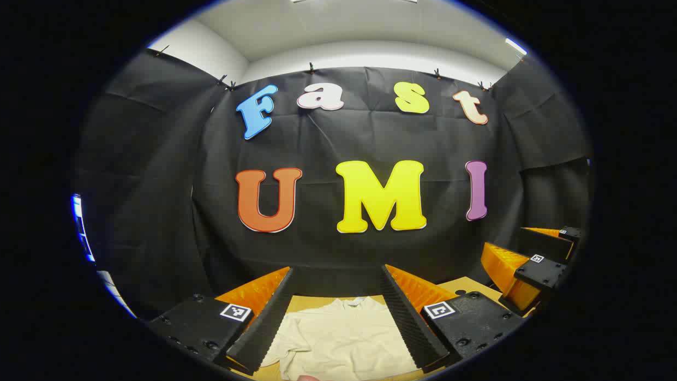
For the log: distance between the tan table near (472, 285) and the surface at (346, 101), in centimetres?
=> Approx. 109.3 centimetres
Camera distance of the surface at (408, 189), in centimetres?
=> Approx. 60.6 centimetres
Kindly provide the distance between the surface at (408, 189) and the surface at (346, 176). [centimetres]
=> Approx. 23.8 centimetres
